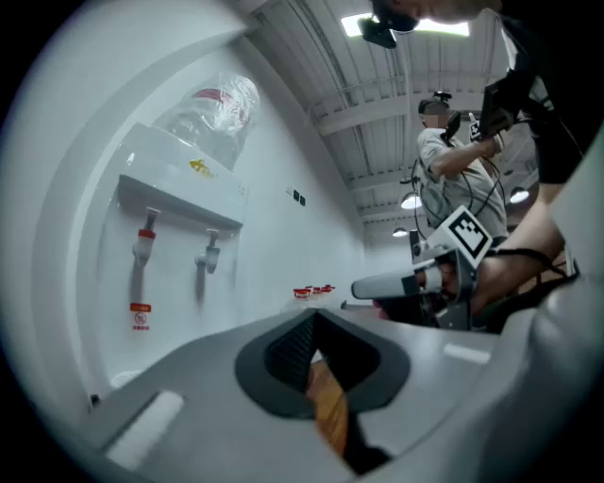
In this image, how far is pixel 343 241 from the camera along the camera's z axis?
230.8 centimetres

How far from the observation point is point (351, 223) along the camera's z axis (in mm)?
2883

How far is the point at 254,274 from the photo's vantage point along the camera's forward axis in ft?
2.596

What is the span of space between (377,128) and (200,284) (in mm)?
2483

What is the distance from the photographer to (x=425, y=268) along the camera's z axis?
0.097 meters

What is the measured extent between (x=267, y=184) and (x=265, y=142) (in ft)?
1.122

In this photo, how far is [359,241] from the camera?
133.67 inches

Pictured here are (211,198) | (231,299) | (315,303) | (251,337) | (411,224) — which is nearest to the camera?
(251,337)

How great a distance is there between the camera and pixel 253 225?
81.5 centimetres

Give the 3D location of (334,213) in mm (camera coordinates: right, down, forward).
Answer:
(422, -382, 2024)

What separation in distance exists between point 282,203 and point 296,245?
36.6 cm

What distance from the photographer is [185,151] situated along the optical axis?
180 millimetres

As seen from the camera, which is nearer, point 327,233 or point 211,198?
point 211,198

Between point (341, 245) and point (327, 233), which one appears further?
point (341, 245)

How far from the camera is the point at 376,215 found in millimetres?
3686

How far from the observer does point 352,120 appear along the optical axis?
1.332 meters

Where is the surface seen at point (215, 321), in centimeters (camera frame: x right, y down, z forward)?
(-18.2, 16.5, 23.7)

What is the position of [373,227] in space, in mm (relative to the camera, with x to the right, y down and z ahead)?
(2073, -371, 4109)

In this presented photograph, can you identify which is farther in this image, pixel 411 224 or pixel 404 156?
pixel 411 224

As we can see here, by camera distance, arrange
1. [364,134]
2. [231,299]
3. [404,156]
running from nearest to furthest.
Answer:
[231,299] < [364,134] < [404,156]

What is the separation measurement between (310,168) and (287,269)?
1145mm

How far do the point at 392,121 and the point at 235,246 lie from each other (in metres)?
2.399

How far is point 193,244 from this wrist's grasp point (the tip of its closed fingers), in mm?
249

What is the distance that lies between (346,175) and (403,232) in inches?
94.65

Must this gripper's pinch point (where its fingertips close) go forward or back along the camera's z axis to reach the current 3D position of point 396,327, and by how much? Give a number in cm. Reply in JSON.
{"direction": "back", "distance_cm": 4.6}

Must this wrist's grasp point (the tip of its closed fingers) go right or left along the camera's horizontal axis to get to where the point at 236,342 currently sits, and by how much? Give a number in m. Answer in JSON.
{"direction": "left", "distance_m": 0.042}

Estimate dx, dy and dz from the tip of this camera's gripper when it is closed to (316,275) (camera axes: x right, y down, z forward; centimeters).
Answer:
(10.6, 31.8, 132.3)
